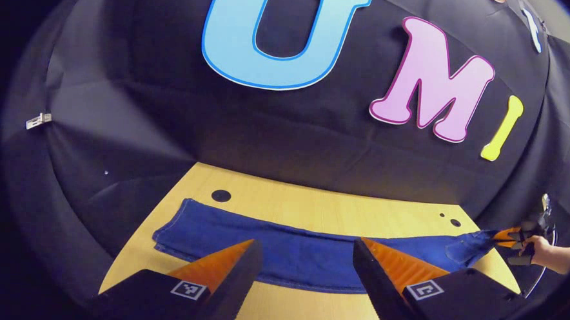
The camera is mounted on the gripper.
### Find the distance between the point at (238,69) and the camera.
I'd say 37.1 centimeters.

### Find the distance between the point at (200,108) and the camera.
I'd say 45.2 centimeters.

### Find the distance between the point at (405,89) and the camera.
I'd say 34.1 centimeters.

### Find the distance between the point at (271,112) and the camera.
I'd say 43.5 centimeters.

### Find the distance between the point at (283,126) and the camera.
I'd say 45.8 centimeters.

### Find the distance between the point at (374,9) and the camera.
I'd say 25.8 centimeters.

